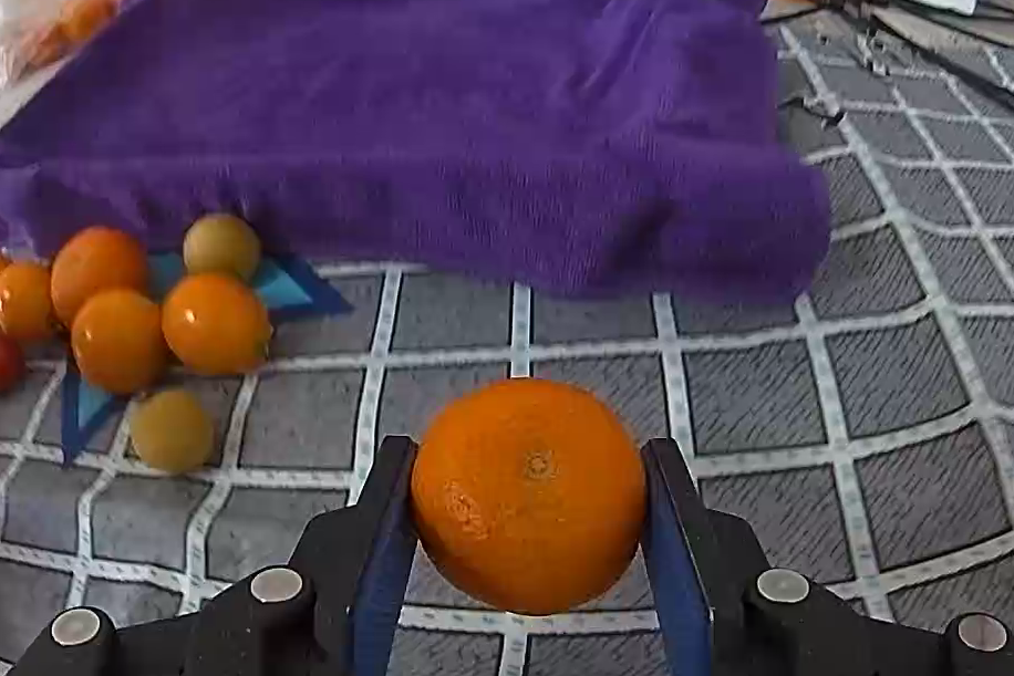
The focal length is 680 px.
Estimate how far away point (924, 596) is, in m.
0.13
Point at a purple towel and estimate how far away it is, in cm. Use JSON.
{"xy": [556, 116], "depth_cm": 26.3}
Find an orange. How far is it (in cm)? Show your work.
Location: (525, 476)
Edges: (412, 476), (644, 515)
Apparent size = √((644 - 412)² + (515 - 476)²) = 235 px
True size ≈ 3.7 cm
Distance from the camera = focal length · true size / apparent size = 680 · 3.7 / 235 = 10.7 cm
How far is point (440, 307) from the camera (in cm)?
21.1
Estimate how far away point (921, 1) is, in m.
0.35
